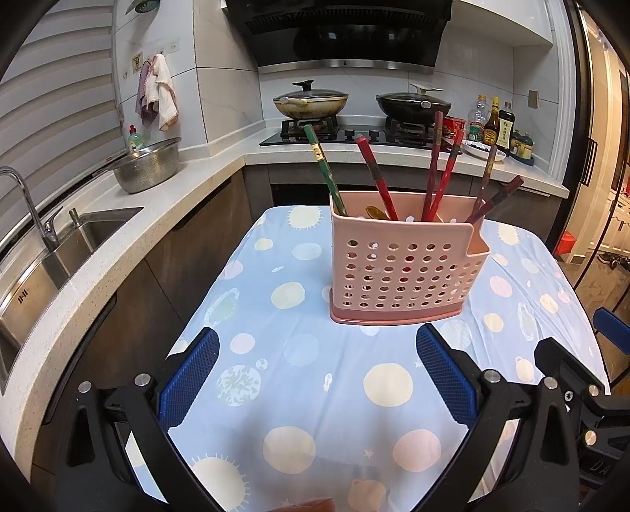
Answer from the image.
The camera depth at the surface at (354,92) is one hundred four centimetres.
From the viewpoint of this photo, the surface at (366,177) is seventy-five centimetres away.
From the viewpoint of this photo, the surface at (480,362) is twenty-two centimetres away.
The depth of the surface at (228,404) is twenty-one centimetres.
Between the surface at (119,216) and the surface at (388,273), the more distant from the lens is the surface at (119,216).
Seen from the camera, the surface at (145,230) lies at a depth of thirty-nine centimetres.
The Euclidean distance from the surface at (145,230) to the surface at (388,273) measures forty-four centimetres.
